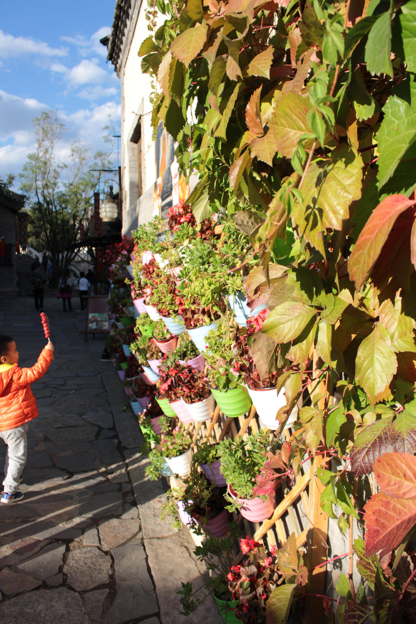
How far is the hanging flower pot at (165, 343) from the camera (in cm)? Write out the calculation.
Opposite edges: (155, 343), (177, 338)
Real size ≈ 17.1 cm
Size in the image = √((177 - 155)² + (343 - 338)²) = 23 px
Focal length ≈ 410 px
Depth = focal length × real size / size in the image = 410 × 17.1 / 23 = 304.8 cm
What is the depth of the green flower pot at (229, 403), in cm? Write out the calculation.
Opposite edges: (214, 398), (251, 398)
Real size ≈ 16.4 cm
Size in the image = 251 - 214 = 37 px
Depth = focal length × real size / size in the image = 410 × 16.4 / 37 = 181.7 cm
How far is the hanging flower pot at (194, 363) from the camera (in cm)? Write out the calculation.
Opposite edges: (179, 360), (204, 370)
Real size ≈ 16.5 cm
Size in the image = √((204 - 179)² + (370 - 360)²) = 27 px
Depth = focal length × real size / size in the image = 410 × 16.5 / 27 = 250.6 cm
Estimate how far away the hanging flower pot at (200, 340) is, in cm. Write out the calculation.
Opposite edges: (188, 332), (217, 325)
Real size ≈ 15.2 cm
Size in the image = √((217 - 188)² + (332 - 325)²) = 30 px
Depth = focal length × real size / size in the image = 410 × 15.2 / 30 = 207.7 cm
